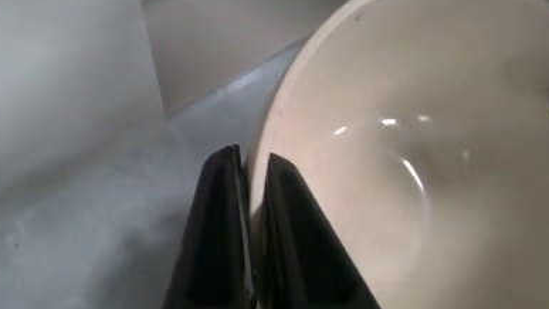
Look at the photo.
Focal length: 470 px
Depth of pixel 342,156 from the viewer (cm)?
Roughly 17.8 centimeters.
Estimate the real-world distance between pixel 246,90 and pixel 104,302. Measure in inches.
I get 15.6 inches.
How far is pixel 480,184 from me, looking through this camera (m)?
Pixel 480,184 sits about 0.190 meters away.
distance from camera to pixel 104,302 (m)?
Around 0.646 meters.
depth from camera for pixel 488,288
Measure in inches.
Maybe 7.1 inches.
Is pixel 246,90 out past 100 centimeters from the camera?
No.
